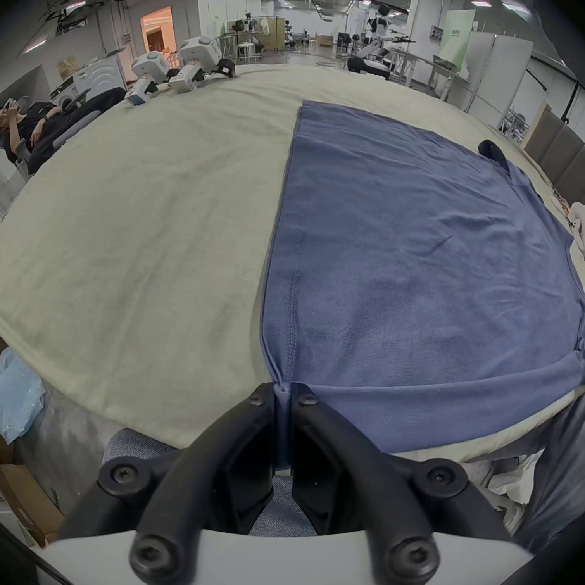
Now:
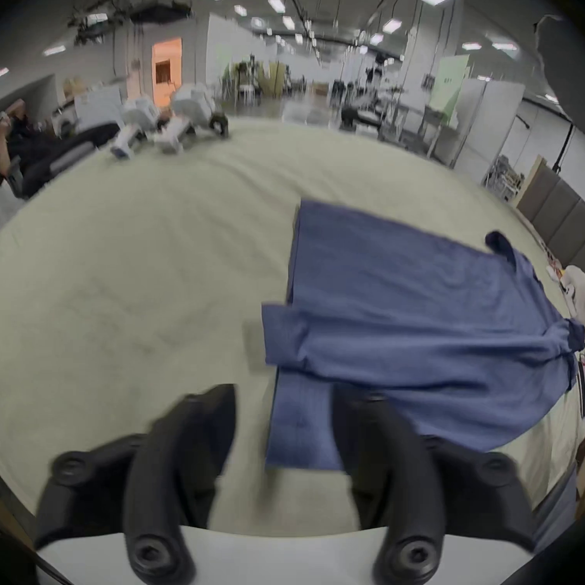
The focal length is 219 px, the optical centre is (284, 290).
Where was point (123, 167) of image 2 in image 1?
[141, 109]
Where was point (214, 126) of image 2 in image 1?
[223, 70]
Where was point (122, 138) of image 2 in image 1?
[137, 87]
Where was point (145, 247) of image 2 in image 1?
[178, 134]
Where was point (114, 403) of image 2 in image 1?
[149, 209]
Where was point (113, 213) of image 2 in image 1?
[144, 127]
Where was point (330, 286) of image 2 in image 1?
[326, 138]
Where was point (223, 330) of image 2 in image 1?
[244, 157]
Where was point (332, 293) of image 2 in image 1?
[327, 141]
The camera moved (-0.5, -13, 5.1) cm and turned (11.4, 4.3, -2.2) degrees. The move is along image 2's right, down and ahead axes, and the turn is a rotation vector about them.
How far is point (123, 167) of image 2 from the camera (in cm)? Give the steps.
Match in image 1: (141, 109)
Lens distortion: too large to triangulate
Depth by eye ≈ 36.9 cm
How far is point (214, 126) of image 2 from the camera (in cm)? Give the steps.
Match in image 1: (223, 70)
Lens distortion: too large to triangulate
Depth by eye ≈ 49.0 cm
